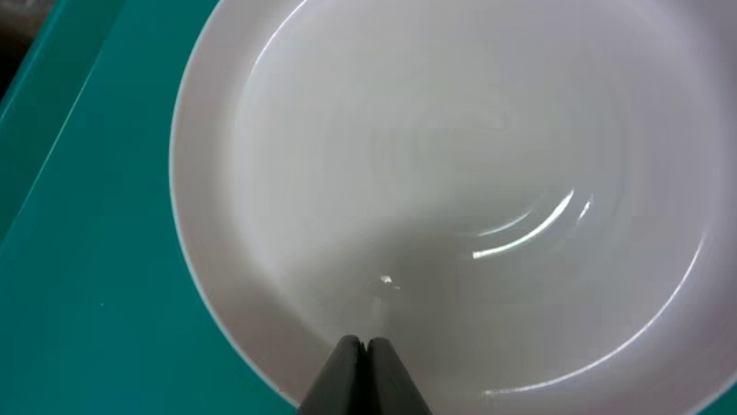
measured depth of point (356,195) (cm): 15.1
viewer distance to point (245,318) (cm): 13.4
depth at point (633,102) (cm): 14.3
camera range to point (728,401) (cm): 13.0
